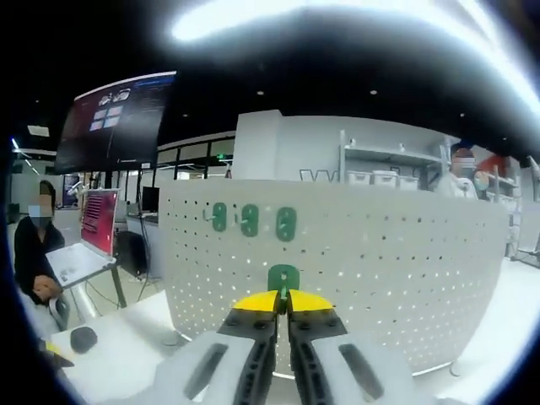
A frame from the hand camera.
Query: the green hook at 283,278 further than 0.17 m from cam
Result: No.
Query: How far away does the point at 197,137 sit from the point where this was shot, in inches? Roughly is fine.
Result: 152 in.
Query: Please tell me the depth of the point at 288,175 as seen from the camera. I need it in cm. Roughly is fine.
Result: 276 cm.
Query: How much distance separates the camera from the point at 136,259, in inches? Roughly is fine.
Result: 68 in.
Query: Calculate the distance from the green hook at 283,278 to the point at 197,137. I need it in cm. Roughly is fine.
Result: 463 cm.
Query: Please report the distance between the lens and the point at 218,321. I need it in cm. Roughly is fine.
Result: 27 cm.
